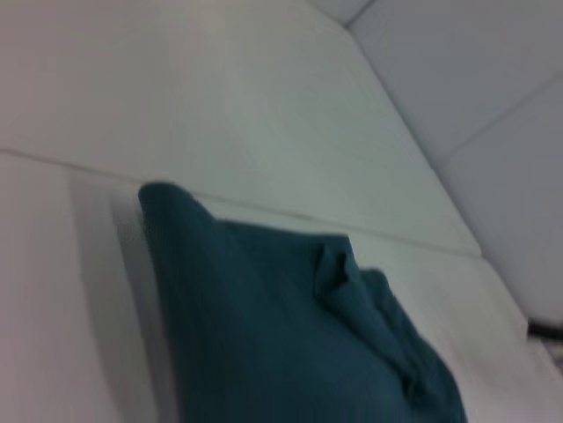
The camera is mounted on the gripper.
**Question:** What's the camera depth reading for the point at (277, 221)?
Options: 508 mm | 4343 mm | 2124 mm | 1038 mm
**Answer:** 508 mm

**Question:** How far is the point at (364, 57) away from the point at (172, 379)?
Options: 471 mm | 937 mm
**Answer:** 937 mm

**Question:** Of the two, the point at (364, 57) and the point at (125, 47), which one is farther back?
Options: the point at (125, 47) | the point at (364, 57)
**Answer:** the point at (364, 57)

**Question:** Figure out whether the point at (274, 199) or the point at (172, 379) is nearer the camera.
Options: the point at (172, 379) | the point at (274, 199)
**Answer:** the point at (172, 379)

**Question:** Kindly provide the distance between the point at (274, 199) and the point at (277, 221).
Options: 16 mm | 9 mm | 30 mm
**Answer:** 30 mm

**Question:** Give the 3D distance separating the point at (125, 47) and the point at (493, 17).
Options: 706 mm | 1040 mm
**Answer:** 706 mm

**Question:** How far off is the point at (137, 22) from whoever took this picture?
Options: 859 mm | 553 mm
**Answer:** 553 mm

